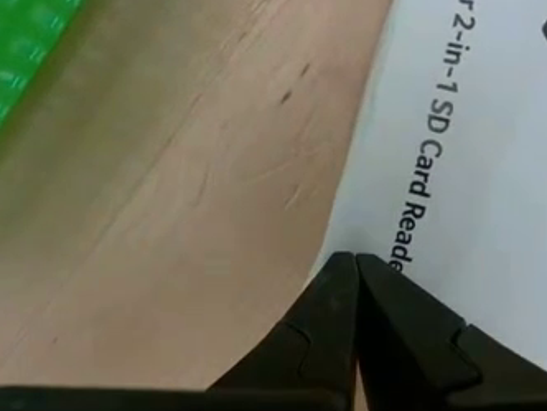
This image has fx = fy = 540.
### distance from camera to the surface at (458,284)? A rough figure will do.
10 cm

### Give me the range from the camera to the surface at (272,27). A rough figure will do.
11 cm

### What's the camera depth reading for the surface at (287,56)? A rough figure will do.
11 cm

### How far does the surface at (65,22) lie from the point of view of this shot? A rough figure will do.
11 cm

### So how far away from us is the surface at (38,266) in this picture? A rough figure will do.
11 cm

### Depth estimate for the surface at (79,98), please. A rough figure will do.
11 cm

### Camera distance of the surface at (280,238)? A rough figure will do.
11 cm

